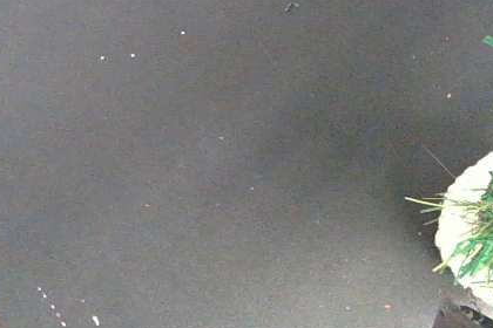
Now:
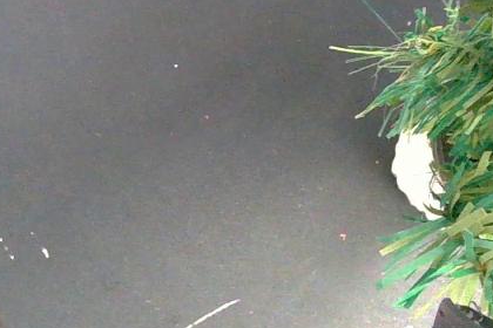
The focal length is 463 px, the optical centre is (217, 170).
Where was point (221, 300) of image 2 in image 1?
out of view
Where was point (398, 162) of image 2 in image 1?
[441, 234]
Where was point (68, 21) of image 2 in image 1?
[117, 94]
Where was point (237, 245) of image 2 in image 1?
[283, 315]
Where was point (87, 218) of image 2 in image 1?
[136, 287]
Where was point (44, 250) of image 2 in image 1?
[94, 317]
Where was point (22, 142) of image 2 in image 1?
[74, 211]
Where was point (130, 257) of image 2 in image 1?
[179, 325]
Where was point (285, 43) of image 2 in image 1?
[328, 116]
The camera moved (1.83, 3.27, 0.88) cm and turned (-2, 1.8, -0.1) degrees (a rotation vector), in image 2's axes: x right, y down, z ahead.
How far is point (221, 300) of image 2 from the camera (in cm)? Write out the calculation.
In image 1: out of view, so can't triangulate
Estimated depth: about 26.3 cm
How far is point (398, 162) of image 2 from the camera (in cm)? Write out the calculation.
In image 1: (441, 234)
Lens distortion: small
Without the rotation = (441, 234) rotated by (2, -1.8, 0.1) degrees = (422, 217)
Disparity in y = 217 - 162 = 55 px
Pixels from centre = 217 - 170 = 47 px
Depth = (focal length * move down - pixels from centre * move ahead) / disparity = (463 * 3.27 - 47 * 0.88) / 55 = (1514.01 - 41.36) / 55 = 1472.65 / 55 = 26.8 cm
